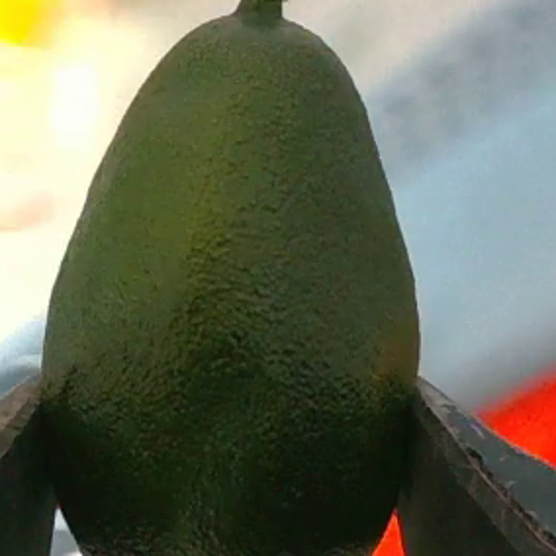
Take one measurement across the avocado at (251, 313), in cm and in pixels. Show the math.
True size: about 5.5 cm
Endpoints: (49, 305), (417, 320)
Size in the image = sqrt((417 - 49)^2 + (320 - 305)^2) = 368 px
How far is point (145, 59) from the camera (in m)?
0.350
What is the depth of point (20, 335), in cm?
35.2
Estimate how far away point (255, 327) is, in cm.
10.9
